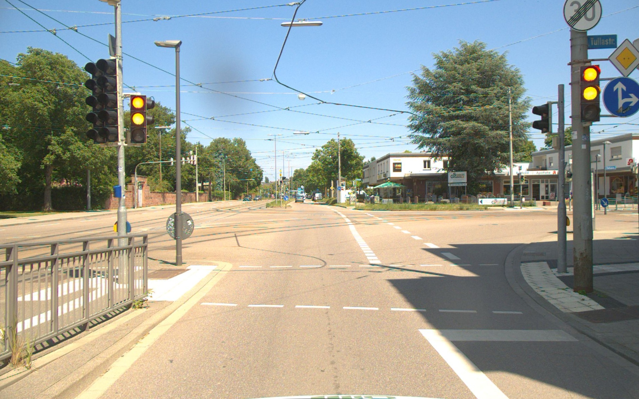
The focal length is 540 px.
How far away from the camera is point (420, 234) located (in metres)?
20.2

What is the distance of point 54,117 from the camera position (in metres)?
51.4

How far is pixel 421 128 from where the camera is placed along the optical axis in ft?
222

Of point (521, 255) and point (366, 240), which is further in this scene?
point (366, 240)

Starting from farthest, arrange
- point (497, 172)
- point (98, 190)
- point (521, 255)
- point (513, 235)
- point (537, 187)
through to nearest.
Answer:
point (537, 187), point (497, 172), point (98, 190), point (513, 235), point (521, 255)

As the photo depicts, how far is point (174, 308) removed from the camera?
23.7 feet

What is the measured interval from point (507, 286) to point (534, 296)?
87 centimetres

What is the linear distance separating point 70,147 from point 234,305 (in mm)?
45838

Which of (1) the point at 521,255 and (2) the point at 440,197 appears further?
(2) the point at 440,197

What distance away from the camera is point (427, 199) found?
59504 mm

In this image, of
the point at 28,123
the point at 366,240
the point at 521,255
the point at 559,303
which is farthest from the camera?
the point at 28,123

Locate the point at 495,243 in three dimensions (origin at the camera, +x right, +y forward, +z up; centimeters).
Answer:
(524, 1653, -139)

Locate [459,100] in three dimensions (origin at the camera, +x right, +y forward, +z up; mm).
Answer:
(15646, 62596, 10607)

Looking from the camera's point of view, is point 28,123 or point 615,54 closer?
point 615,54

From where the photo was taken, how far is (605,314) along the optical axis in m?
6.97

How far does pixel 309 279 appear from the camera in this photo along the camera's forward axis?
1000 cm

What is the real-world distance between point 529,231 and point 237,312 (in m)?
16.5

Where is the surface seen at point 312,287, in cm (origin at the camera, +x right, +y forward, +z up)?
(-21, 911, -148)

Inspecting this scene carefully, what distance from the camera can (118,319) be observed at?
21.2 ft

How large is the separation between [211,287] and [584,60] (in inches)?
274

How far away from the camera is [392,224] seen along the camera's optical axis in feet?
87.4

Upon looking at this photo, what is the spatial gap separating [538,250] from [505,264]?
2.64 m

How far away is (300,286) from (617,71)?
20.0 ft
